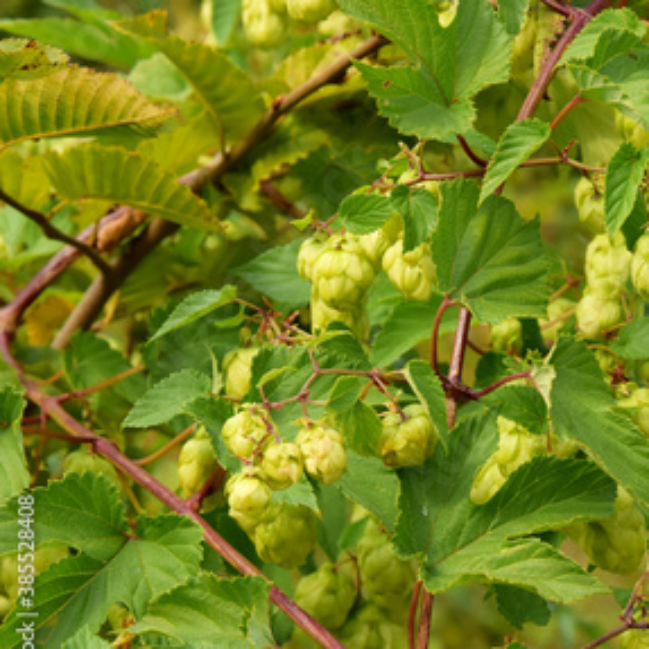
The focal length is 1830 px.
[request] From the camera, how far is the green leaf near (498, 518)? I need it in centimetres.
[reply] That's 57.1cm.
[request] From where this photo was taken, how far away is the serrated leaf near (125, 184)? I need it in centimetres.
[reply] It's 68.5cm away.
[request] Camera-to-spot at (105, 512) range? I need it in centimetres.
[reply] It's roughly 60.8cm from the lens.
